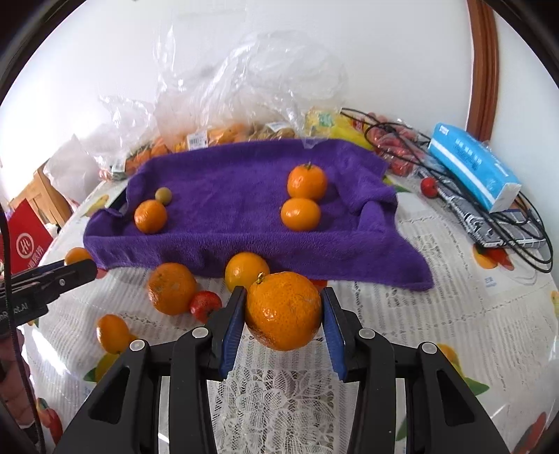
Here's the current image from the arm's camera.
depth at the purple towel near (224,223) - 0.222 m
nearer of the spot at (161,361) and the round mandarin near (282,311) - the spot at (161,361)
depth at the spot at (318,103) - 0.283 m
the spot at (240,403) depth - 0.105 m
